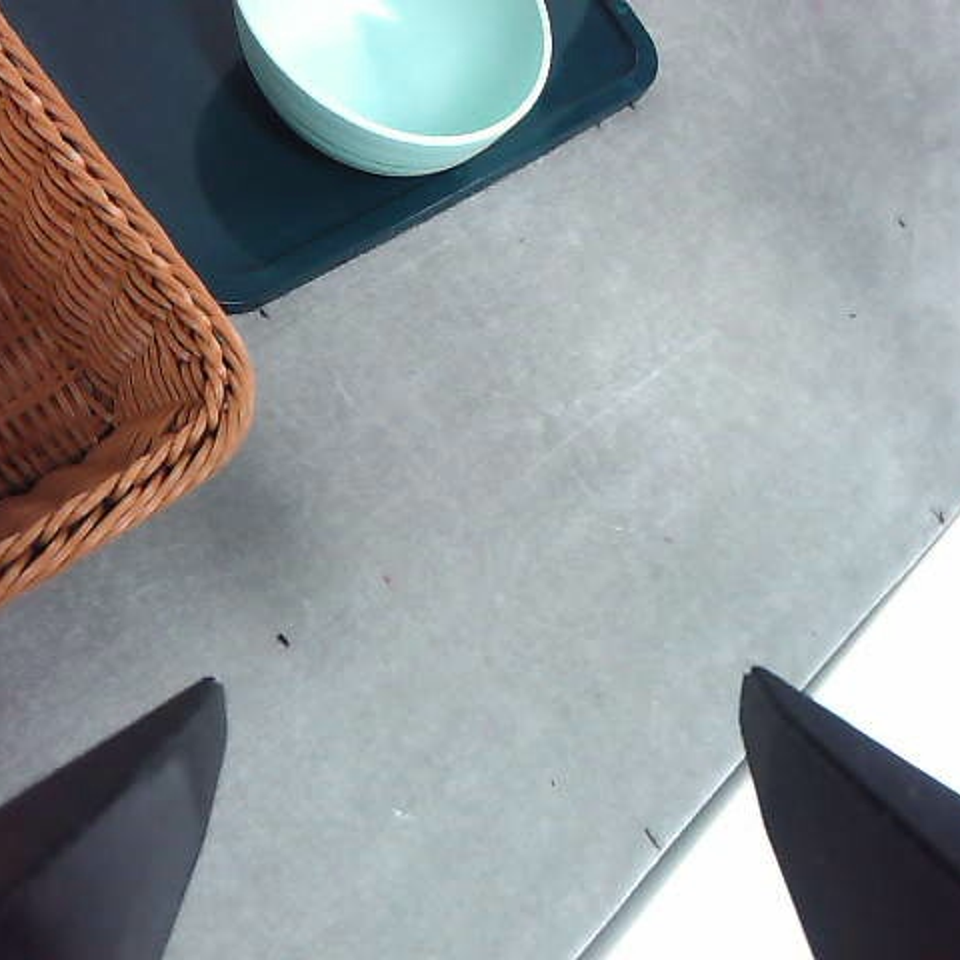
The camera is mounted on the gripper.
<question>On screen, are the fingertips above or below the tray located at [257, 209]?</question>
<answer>Below.</answer>
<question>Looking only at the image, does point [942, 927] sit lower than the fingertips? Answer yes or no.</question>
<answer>Yes.</answer>
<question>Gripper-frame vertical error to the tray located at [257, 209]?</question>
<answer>Up by 4.7 cm.</answer>
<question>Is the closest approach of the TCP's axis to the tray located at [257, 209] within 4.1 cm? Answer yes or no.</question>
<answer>No.</answer>
